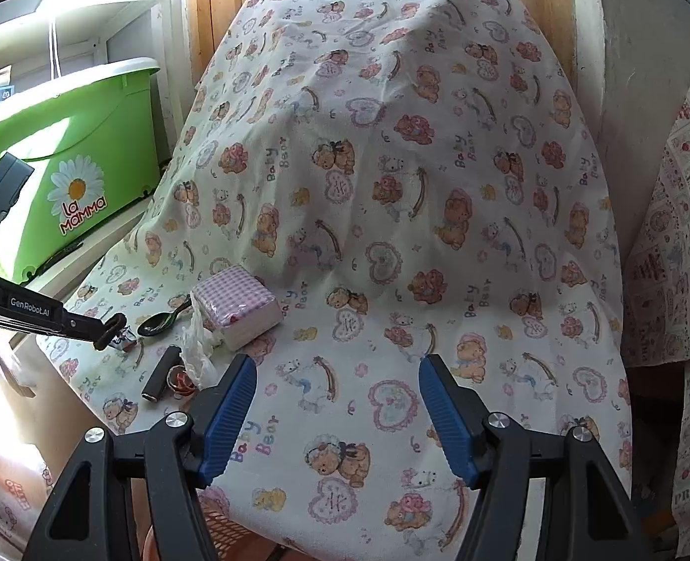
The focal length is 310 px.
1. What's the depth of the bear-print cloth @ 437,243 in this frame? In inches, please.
9.3 inches
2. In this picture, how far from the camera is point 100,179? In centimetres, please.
37.4 centimetres
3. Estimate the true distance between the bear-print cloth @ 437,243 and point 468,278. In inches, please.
1.7 inches
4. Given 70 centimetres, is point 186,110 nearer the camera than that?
yes
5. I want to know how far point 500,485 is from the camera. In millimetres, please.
49 millimetres
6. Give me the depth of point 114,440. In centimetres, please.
6.0 centimetres
